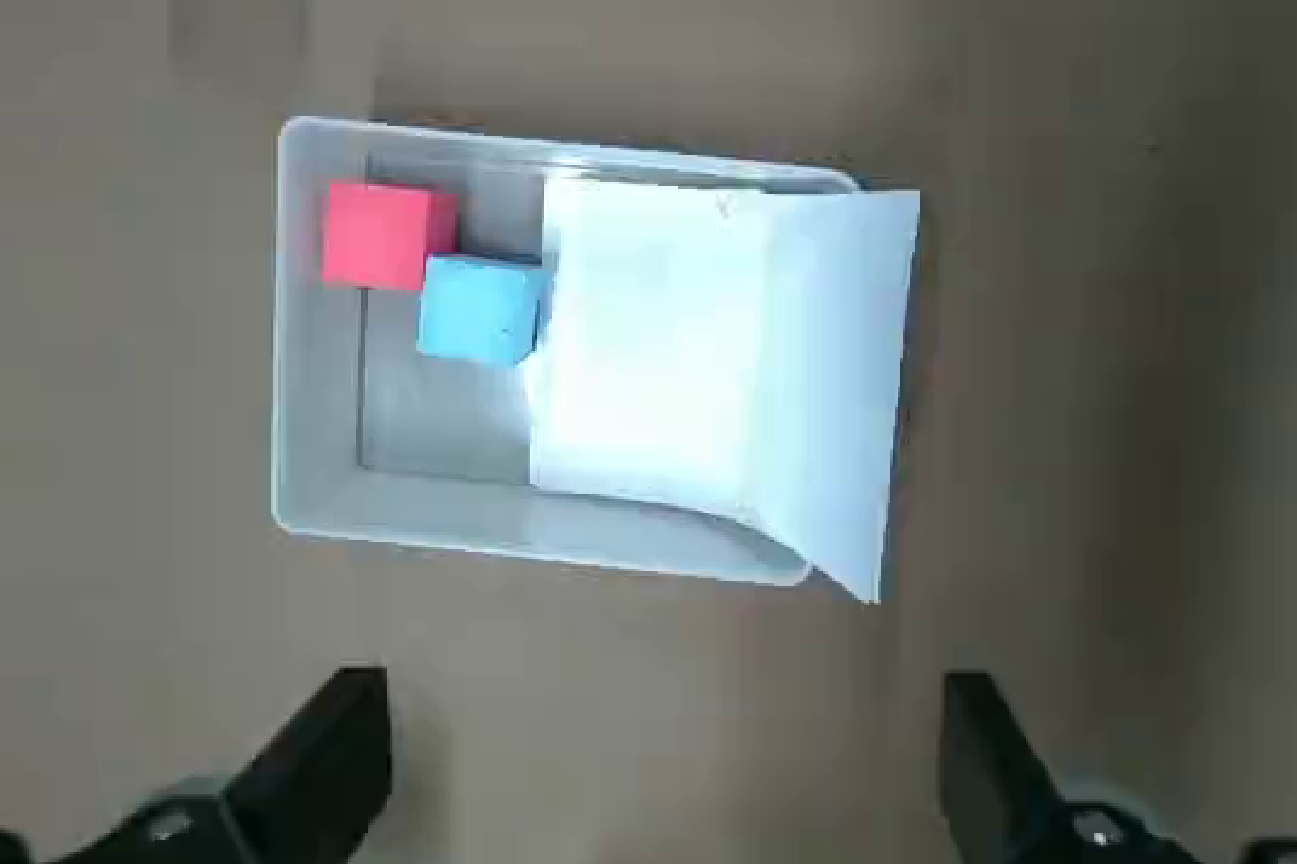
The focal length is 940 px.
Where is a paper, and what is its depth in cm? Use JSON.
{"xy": [724, 330], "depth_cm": 63.0}
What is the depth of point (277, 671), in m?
0.680
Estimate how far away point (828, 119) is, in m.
0.607
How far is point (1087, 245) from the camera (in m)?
0.618
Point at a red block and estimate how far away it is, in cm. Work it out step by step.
Position in the image: (381, 228)
Opposite edges: (323, 231), (456, 244)
Apparent size = √((456 - 323)² + (244 - 231)²) = 134 px
Actual size ≈ 8.0 cm
Distance from the camera = focal length × actual size / apparent size = 940 × 8.0 / 134 = 56.1 cm
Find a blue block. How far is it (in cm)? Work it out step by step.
Position in the image: (477, 301)
Opposite edges: (421, 302), (536, 318)
Apparent size = √((536 - 421)² + (318 - 302)²) = 116 px
Actual size ≈ 7.0 cm
Distance from the camera = focal length × actual size / apparent size = 940 × 7.0 / 116 = 56.7 cm
